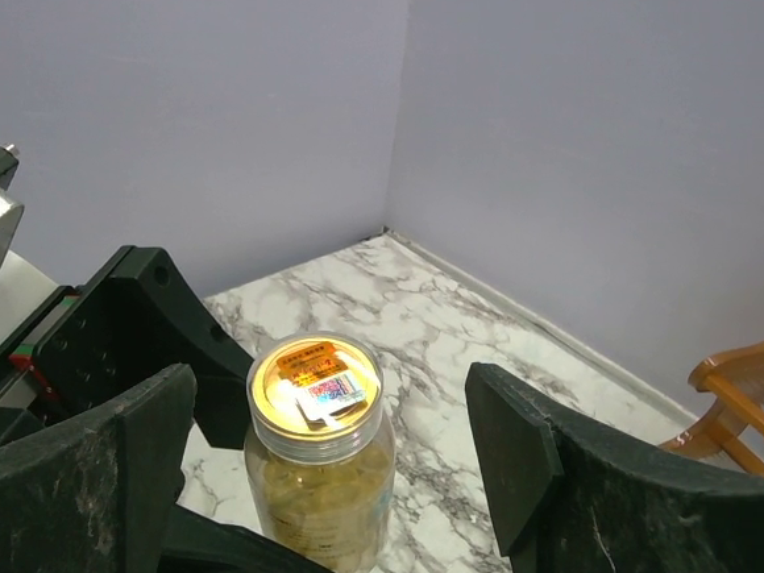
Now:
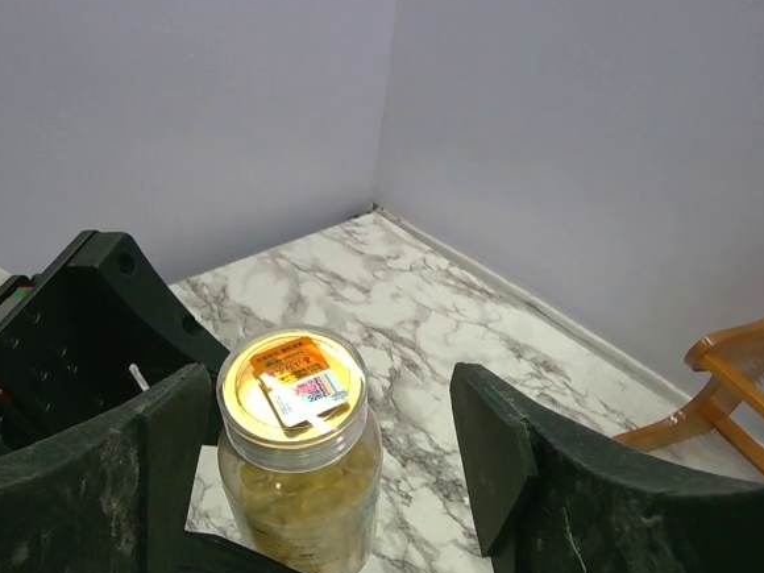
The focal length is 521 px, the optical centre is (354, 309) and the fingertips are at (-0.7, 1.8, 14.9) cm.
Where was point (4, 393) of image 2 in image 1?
[53, 391]
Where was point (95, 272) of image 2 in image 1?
[134, 283]
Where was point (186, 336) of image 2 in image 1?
[214, 343]
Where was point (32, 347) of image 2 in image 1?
[77, 350]
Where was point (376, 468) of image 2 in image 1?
[389, 469]
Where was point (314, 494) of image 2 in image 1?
[331, 491]
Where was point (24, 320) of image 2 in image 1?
[72, 325]
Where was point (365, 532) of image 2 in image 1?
[379, 527]
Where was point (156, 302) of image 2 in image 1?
[187, 311]
